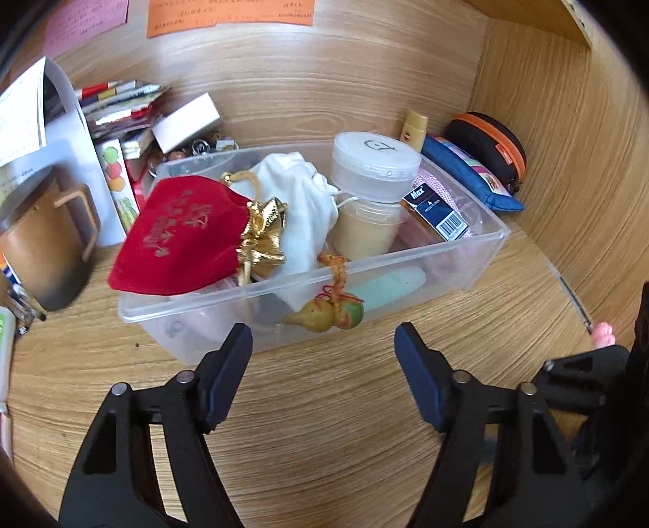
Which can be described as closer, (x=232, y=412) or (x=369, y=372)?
(x=232, y=412)

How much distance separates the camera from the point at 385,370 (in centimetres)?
15.8

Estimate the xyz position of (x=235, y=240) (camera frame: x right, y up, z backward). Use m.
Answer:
(-0.042, 0.011, -0.114)

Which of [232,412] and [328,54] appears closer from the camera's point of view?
[232,412]

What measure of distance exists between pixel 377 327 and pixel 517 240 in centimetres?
29.6

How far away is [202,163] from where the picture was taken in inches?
7.74

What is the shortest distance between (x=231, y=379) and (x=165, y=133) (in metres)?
0.25

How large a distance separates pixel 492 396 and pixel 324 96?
369 millimetres

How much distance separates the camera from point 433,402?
0.07 meters

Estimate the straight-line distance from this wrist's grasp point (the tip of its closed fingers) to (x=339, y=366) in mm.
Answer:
45

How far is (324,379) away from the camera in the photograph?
0.492 feet

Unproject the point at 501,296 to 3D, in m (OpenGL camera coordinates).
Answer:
(0.189, -0.036, -0.215)

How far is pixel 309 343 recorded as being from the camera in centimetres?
16.7

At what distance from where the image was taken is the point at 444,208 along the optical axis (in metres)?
0.16

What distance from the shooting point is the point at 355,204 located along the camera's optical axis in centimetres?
17.1

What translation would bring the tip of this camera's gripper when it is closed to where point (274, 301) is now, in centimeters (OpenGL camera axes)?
(-2.3, 1.7, 1.9)

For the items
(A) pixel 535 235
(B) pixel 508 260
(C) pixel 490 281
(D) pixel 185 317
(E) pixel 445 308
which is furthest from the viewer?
(A) pixel 535 235

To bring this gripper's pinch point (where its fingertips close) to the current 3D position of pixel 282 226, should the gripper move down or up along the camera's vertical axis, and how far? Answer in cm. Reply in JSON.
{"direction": "up", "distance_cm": 5.5}

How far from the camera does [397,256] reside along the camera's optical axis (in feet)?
0.42

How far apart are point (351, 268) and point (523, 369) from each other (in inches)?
7.74

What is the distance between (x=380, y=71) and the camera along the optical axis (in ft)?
0.93

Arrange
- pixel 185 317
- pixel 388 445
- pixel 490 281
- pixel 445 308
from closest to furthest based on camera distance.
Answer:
1. pixel 185 317
2. pixel 388 445
3. pixel 445 308
4. pixel 490 281

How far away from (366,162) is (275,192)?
6.1 centimetres

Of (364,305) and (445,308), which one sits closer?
(364,305)

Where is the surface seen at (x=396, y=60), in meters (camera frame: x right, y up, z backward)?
(0.110, 0.308, -0.274)

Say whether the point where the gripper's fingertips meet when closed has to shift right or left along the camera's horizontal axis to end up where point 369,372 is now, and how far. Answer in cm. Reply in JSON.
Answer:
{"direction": "right", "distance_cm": 3.1}

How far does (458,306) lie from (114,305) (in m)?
0.31
